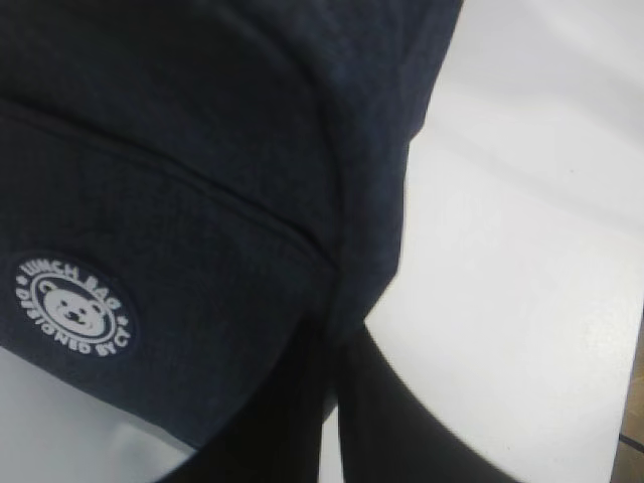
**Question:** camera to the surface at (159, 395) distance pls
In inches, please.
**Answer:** 5 in

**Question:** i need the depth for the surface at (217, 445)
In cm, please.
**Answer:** 7 cm

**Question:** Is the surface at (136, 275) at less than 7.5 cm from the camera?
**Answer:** No

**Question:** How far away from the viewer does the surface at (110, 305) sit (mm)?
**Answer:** 120 mm

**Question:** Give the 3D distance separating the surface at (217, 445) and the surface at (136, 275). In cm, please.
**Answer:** 6 cm

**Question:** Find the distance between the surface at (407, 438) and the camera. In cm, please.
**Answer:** 7 cm

